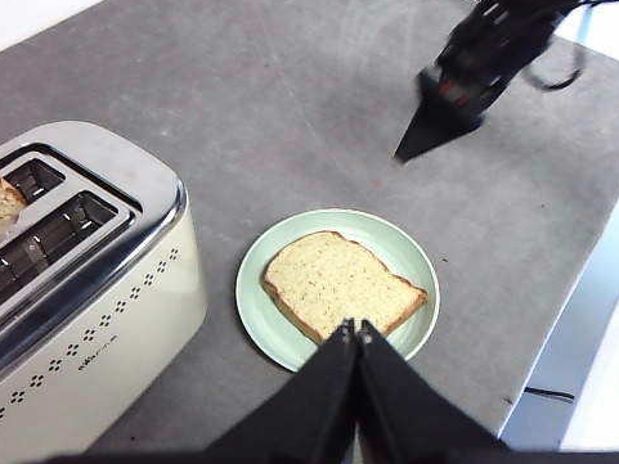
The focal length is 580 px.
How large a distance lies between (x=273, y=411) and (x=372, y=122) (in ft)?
2.32

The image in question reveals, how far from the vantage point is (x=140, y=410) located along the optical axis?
0.52 metres

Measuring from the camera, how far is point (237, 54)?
85.3 cm

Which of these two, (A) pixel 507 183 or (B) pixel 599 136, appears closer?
(A) pixel 507 183

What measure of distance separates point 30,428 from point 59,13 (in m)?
0.68

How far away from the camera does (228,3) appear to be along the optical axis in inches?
36.92

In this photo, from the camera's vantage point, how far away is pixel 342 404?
104mm

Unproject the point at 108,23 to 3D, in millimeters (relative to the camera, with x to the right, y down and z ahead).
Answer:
(-294, -308, 887)

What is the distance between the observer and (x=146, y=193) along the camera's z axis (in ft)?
1.42

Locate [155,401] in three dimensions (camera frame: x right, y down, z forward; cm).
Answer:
(-13.3, 14.8, 52.5)

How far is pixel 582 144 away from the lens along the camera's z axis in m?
0.75

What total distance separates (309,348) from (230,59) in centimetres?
47.5

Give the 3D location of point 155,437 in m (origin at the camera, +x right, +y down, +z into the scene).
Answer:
(-0.128, 0.172, 0.506)

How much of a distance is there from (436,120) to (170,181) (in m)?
0.22

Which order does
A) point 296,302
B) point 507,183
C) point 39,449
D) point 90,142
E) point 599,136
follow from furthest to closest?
point 599,136 > point 507,183 > point 296,302 > point 90,142 > point 39,449

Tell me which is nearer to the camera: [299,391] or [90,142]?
[299,391]

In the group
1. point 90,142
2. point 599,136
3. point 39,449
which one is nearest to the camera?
point 39,449

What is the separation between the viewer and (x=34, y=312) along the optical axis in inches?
14.56

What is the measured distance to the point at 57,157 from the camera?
45.5cm

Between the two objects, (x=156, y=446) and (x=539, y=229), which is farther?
(x=539, y=229)

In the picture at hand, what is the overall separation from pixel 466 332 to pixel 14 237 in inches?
15.82

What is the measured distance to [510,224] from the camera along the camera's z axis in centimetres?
66.5

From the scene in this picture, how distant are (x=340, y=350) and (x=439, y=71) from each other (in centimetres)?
40.1
